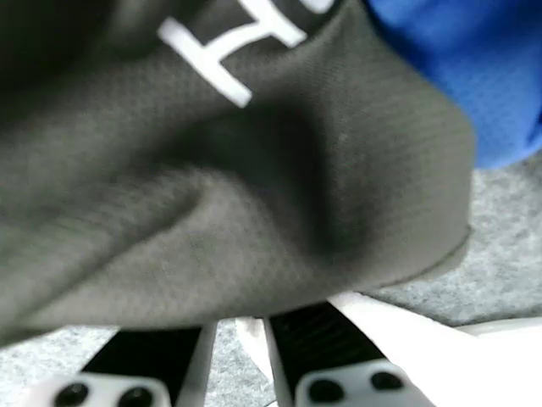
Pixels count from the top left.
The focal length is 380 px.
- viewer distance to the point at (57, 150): 6.3 cm
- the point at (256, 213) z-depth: 6.7 cm
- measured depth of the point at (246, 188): 6.7 cm
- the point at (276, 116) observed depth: 7.4 cm
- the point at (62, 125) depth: 6.3 cm
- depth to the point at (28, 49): 6.3 cm
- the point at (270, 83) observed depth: 7.3 cm
